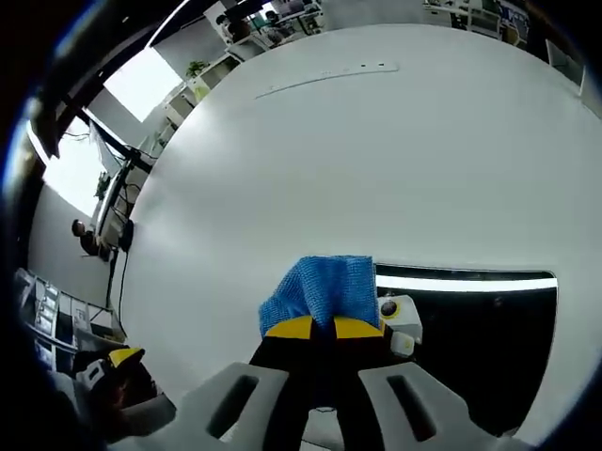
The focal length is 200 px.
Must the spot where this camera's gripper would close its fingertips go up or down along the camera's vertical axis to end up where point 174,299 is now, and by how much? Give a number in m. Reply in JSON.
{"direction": "down", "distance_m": 0.040}

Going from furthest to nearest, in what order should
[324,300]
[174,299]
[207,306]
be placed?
[174,299] → [207,306] → [324,300]

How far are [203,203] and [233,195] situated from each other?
62 mm

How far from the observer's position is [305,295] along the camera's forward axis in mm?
111

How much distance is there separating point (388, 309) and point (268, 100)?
39.1 centimetres

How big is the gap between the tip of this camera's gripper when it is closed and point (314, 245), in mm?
55

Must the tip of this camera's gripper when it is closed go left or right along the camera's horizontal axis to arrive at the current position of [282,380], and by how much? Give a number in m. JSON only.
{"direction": "left", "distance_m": 0.021}

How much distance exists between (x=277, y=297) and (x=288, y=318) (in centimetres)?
1.6

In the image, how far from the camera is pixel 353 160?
0.609 feet

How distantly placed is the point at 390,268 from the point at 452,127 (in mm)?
176

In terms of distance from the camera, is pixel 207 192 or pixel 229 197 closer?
pixel 229 197

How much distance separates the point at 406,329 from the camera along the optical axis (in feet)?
0.32

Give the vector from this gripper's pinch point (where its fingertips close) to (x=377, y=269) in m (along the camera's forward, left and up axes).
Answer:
(0.007, -0.036, 0.026)

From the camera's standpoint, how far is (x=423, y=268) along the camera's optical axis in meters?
0.12

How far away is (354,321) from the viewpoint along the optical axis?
97 mm

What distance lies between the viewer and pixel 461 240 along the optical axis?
4.71 inches

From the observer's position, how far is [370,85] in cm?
23.5

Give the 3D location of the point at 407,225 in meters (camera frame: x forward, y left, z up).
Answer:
(0.141, -0.074, 0.002)

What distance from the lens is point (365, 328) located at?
0.09 meters

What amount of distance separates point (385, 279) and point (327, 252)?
1.98 inches

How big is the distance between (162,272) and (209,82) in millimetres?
3804

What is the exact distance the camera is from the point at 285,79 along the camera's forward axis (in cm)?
34.7

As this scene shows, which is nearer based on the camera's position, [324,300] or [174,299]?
[324,300]

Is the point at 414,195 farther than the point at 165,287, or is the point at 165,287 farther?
the point at 165,287

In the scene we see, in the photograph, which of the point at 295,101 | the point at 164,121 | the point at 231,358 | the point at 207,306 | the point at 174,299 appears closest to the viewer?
the point at 231,358

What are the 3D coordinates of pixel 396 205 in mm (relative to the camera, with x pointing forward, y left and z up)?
(151, -69, 19)

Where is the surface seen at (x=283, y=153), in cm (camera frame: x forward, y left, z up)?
(22.7, 3.5, 9.1)
